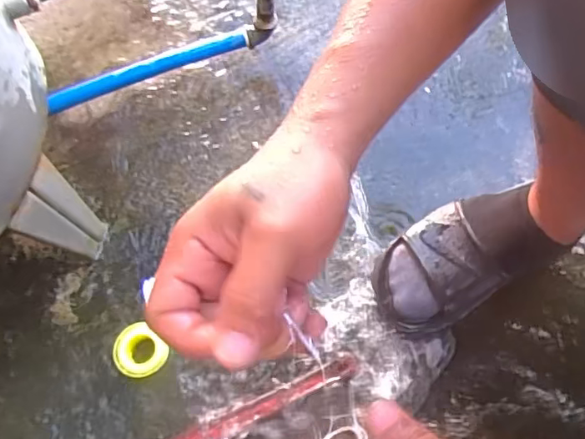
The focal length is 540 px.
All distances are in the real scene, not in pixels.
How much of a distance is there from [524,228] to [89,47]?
1.914 ft

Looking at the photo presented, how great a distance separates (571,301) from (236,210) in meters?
0.47

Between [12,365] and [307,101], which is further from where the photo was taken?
[12,365]

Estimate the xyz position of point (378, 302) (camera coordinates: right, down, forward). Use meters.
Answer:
(0.090, 0.087, 0.561)

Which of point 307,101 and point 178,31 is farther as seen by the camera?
point 178,31

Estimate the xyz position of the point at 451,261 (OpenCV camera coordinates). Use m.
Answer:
(0.161, 0.043, 0.541)

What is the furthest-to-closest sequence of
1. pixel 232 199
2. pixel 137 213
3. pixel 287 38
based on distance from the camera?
pixel 287 38 → pixel 137 213 → pixel 232 199

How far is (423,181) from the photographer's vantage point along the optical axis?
633mm

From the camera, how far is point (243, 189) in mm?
248

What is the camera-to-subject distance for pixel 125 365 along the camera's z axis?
0.54 meters

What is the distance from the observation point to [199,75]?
69.5 cm

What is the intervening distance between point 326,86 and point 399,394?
0.36 metres

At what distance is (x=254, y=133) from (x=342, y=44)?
388mm

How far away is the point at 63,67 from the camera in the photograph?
2.365 ft

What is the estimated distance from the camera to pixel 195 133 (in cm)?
66.9

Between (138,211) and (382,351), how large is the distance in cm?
31.7

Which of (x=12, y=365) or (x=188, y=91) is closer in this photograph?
(x=12, y=365)

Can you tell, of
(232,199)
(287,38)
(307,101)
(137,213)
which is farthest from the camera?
(287,38)

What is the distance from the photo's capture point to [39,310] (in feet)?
1.94

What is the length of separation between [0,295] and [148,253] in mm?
161

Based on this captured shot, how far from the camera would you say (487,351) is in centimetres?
55.8

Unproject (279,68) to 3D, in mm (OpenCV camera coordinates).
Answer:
(-17, -195, 698)

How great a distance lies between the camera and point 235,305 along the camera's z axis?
0.23m
